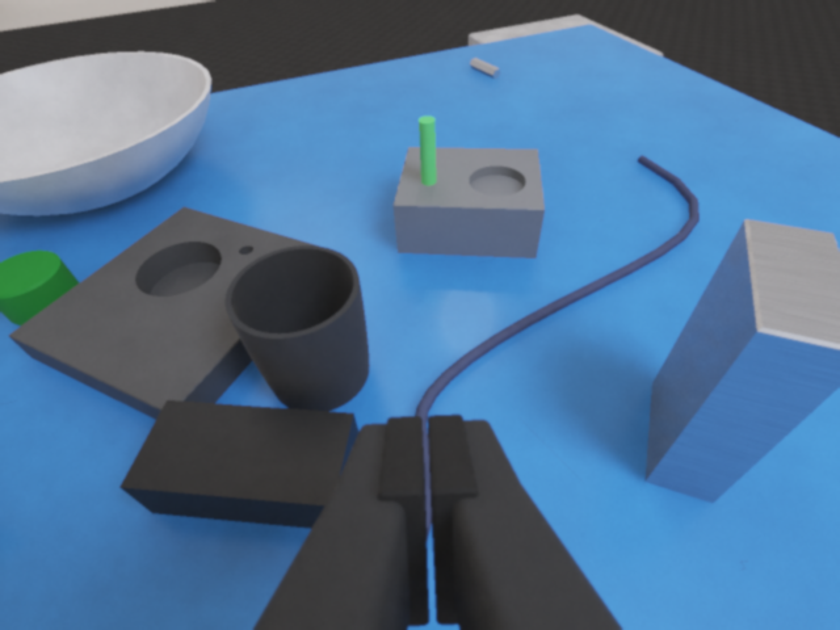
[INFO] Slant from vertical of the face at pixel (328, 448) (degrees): 90
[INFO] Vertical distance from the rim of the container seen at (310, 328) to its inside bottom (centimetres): 4.8
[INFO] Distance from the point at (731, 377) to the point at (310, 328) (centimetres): 12.4
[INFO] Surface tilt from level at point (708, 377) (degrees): 90
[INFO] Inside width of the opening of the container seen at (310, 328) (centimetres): 4.5
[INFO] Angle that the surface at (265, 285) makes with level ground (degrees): 89
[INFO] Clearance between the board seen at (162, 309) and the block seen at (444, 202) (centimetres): 3.8
